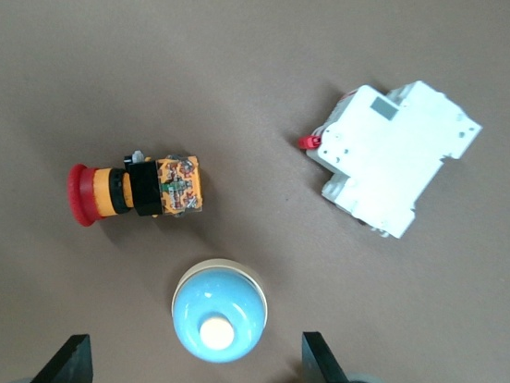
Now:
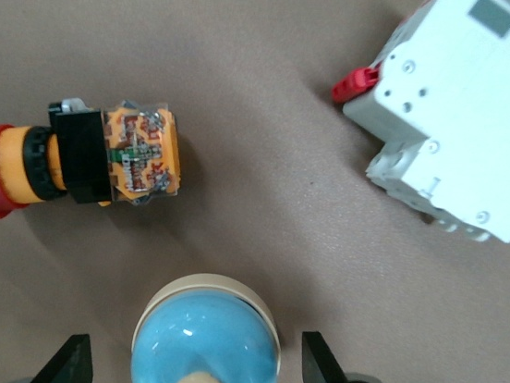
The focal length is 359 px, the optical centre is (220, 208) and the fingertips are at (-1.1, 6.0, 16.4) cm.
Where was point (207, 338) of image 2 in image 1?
[221, 298]
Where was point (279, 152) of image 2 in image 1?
[265, 179]
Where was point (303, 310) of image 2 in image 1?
[283, 281]
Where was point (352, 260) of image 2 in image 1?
[314, 249]
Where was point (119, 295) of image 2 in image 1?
[161, 273]
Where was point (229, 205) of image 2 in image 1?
[233, 214]
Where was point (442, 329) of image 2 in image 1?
[373, 294]
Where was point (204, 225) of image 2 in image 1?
[217, 226]
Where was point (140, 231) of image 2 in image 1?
[175, 231]
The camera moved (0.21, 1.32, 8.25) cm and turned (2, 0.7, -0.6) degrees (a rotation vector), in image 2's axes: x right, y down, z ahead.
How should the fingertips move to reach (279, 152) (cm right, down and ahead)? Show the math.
In image 1: (265, 179)
Lens distortion: small
Without the rotation = (265, 179) rotated by (-2, -0.7, 0.6) degrees = (261, 192)
Disparity in y = 192 - 152 = 40 px
Pixels from centre = 192 - 208 = -16 px
Depth = (focal length * move down - pixels from centre * move ahead) / disparity = (359 * 1.32 - (-16) * 8.25) / 40 = (473.88 - (-132)) / 40 = 605.88 / 40 = 15.1 cm
Right of the camera = (x - centre x) * depth / focal length = (279 - 220) * 15.1 / 359 = 2.5 cm
Down from the camera = (y - centre y) * depth / focal length = (152 - 208) * 15.1 / 359 = -2.4 cm
Offset = (right, down, depth) - fingertips = (2.5, -2.4, 15.1) - (-1.1, 6.0, 16.4) = (3.6, -8.4, -1.3) cm
Is that point where the fingertips would close? no
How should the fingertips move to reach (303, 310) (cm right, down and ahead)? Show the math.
In image 1: (283, 281)
Lens distortion: small
Without the rotation = (283, 281) rotated by (-2, -0.7, 0.6) degrees = (278, 295)
Disparity in x = 278 - 303 = -25 px
Pixels from centre = 278 - 220 = 58 px
Depth = (focal length * move right - pixels from centre * move ahead) / disparity = (359 * 0.21 - 58 * 8.25) / (-25) = (75.39 - 478.5) / (-25) = -403.11 / (-25) = 16.1 cm
Right of the camera = (x - centre x) * depth / focal length = (303 - 220) * 16.1 / 359 = 3.7 cm
Down from the camera = (y - centre y) * depth / focal length = (310 - 208) * 16.1 / 359 = 4.6 cm
Offset = (right, down, depth) - fingertips = (3.7, 4.6, 16.1) - (-1.1, 6.0, 16.4) = (4.8, -1.4, -0.3) cm
Is that point where the fingertips would close? maybe
